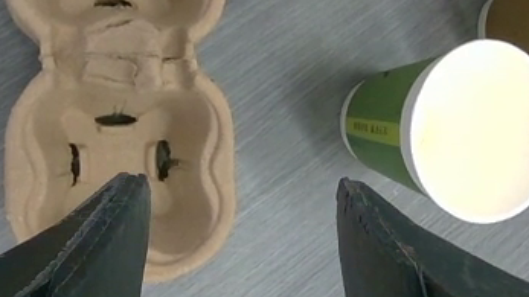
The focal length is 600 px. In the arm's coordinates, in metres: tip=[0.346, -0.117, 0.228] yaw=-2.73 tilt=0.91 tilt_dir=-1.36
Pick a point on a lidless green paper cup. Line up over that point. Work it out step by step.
Lidless green paper cup: at (377, 113)
Spot straight below the gripper: (158, 149)
Offset right in the picture ≈ 0.114 m
Offset up in the picture ≈ 0.019 m
Picture right, in the arm's axes = (cos(yaw), sin(yaw)) = (cos(-2.73), sin(-2.73)) = (-0.916, -0.400)
Picture up, in the arm's axes = (-sin(yaw), cos(yaw)) = (0.400, -0.916)
Move = offset right × picture right + offset up × picture up = 0.114 × (-0.916, -0.400) + 0.019 × (0.400, -0.916) = (-0.097, -0.063) m
Target = tip + move = (0.346, -0.117) + (-0.097, -0.063) = (0.249, -0.180) m
Length of the move = √((-0.097)² + (-0.063)²) = 0.116 m
Lined up before the move (within 0.02 m)? 0.116 ≥ 0.02, so no
